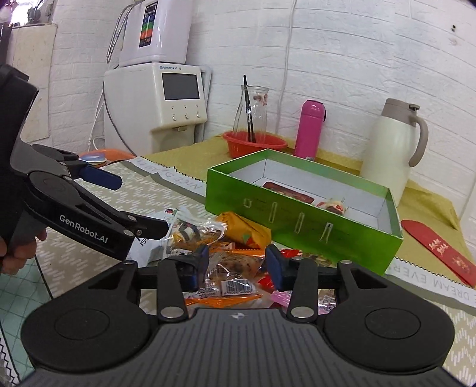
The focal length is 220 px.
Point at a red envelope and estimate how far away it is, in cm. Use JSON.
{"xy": [422, 234], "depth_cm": 34.5}
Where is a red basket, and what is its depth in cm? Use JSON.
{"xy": [238, 145], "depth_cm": 57.2}
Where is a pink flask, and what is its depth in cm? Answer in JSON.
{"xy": [313, 113], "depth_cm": 53.3}
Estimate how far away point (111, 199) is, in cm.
34.2
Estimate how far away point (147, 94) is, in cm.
62.6
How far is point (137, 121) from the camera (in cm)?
69.6
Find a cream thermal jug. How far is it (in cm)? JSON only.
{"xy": [390, 153], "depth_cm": 42.0}
